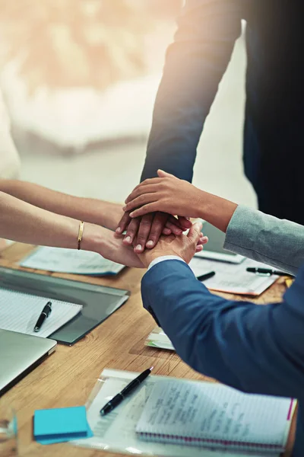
Input: How long is the spiral notebook at (215,418)? I need it in m. Digits only.
Output: 0.21
Input: How long is the blue sticky note at (61,425)? I need it in m. Digits only.
Output: 0.08
Input: Is the gold bracelet nearer to the camera than the spiral notebook at (215,418), or the other way round?
Output: spiral notebook
Input: To pick up the black pen at (125,392), how wide is it across? I need it in m. Digits only.
Output: 0.01
